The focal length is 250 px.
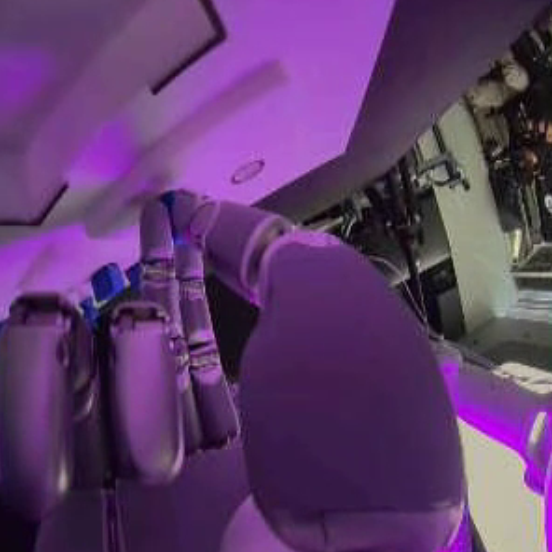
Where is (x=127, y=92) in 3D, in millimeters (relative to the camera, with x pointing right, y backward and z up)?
(-31, -43, 33)

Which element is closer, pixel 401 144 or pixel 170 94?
pixel 170 94

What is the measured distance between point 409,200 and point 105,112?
0.66 m

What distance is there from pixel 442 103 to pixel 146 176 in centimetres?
30.0

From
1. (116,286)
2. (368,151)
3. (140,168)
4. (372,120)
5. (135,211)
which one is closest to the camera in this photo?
(140,168)

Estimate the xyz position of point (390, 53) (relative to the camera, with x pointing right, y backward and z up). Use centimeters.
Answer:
(6.3, -10.8, 9.4)

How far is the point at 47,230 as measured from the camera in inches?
3.25

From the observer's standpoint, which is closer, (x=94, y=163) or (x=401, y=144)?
(x=94, y=163)

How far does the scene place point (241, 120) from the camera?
105 millimetres

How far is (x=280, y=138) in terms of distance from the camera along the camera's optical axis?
0.15m

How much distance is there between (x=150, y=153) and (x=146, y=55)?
0.186 ft

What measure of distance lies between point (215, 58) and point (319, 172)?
21.7cm

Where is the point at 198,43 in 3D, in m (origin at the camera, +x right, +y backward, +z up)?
(-0.014, -0.040, 0.037)

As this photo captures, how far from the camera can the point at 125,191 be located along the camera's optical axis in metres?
0.10

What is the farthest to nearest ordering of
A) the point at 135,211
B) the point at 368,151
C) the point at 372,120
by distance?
the point at 368,151
the point at 372,120
the point at 135,211

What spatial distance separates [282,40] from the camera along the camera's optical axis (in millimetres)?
74

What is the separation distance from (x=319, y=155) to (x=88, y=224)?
0.18m

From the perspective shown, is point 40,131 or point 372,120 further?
point 372,120

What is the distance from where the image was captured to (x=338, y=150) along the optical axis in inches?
9.02

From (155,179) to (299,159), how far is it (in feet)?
0.41

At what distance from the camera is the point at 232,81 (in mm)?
80

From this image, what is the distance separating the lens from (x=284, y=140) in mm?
150

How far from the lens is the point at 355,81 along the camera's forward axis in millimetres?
122
